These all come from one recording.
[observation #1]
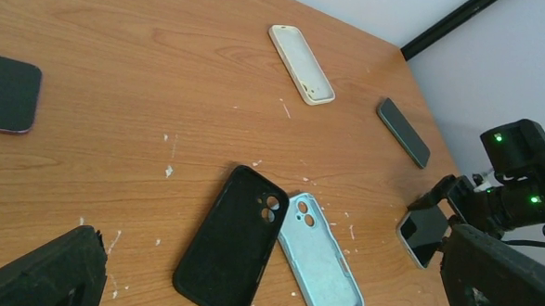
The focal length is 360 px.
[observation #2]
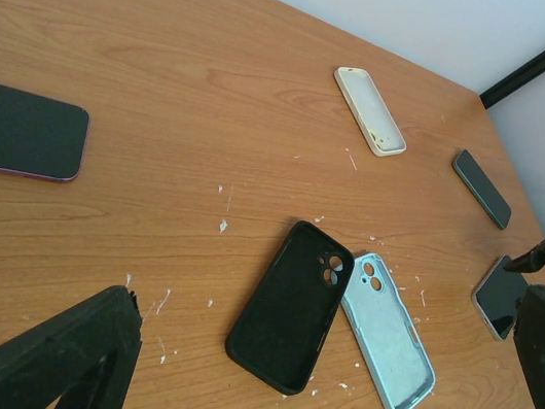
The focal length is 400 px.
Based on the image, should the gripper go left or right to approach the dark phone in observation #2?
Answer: Left
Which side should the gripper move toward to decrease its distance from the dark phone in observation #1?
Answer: Left
